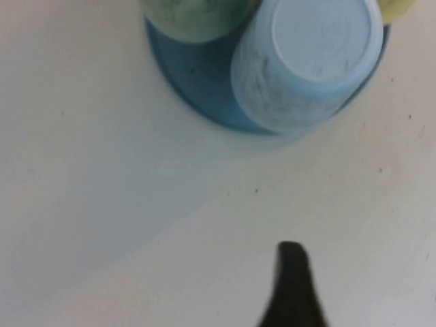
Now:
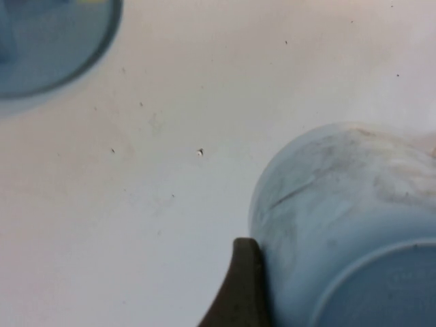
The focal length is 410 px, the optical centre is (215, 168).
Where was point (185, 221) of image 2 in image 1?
out of view
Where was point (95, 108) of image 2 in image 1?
[361, 127]
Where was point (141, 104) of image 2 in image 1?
[407, 119]
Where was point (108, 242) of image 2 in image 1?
[375, 259]
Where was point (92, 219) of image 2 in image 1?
[360, 236]
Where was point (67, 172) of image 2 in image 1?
[336, 191]
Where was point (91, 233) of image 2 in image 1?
[359, 249]
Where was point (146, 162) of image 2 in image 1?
[412, 179]
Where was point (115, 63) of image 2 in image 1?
[381, 78]
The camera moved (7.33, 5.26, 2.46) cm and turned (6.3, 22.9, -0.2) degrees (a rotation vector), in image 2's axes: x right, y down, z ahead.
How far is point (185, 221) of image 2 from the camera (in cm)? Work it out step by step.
In image 1: out of view, so can't triangulate
Depth: about 34.4 cm
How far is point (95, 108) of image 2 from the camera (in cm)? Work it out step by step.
In image 1: (361, 127)
Lens distortion: small
Without the rotation = (361, 127) rotated by (-6.3, -22.9, 0.2) degrees = (191, 174)
Shift in x = 191 - 95 = 96 px
Pixels from centre = 191 - 215 = -24 px
Depth = (focal length * move right - pixels from centre * move ahead) / shift = (410 * 7.33 - (-24) * 2.46) / 96 = (3005.3 - (-59.04)) / 96 = 3064.34 / 96 = 31.9 cm
